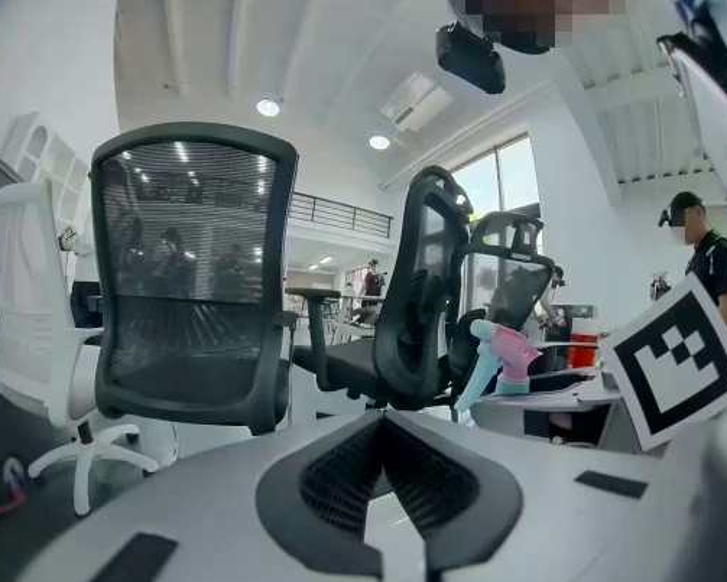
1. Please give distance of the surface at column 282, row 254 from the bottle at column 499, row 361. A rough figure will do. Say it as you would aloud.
Four hundred ten millimetres.
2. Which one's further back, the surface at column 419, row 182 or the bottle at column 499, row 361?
The surface at column 419, row 182.
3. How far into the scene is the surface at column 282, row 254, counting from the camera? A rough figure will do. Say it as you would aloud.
Four hundred twenty-nine millimetres.
